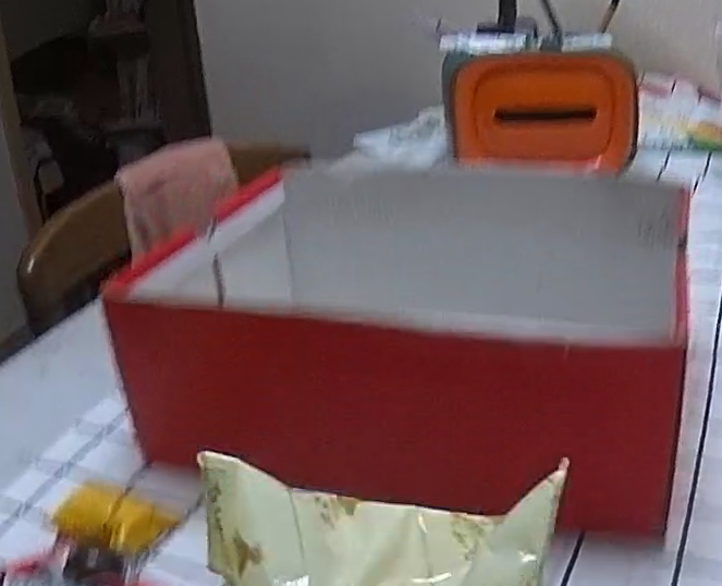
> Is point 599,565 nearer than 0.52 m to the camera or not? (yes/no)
yes
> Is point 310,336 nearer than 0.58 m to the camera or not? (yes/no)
yes
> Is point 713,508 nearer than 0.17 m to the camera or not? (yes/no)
no
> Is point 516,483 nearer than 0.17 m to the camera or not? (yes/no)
no
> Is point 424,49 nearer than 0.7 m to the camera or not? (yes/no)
no
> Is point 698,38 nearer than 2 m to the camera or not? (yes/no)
yes
